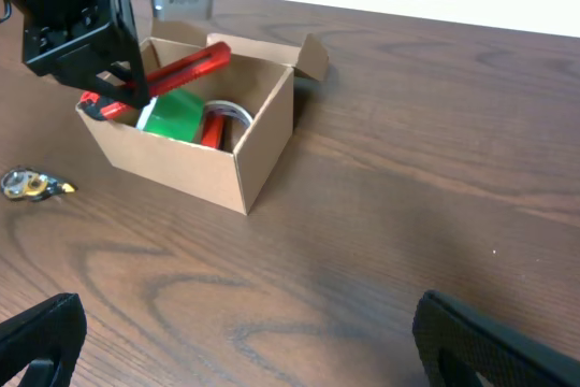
fingertip-to-red utility knife seen at (168, 79) lateral offset: left: 2.8 in
the red utility knife seen at (168, 79) depth along approach from fingertips: 9.6 in
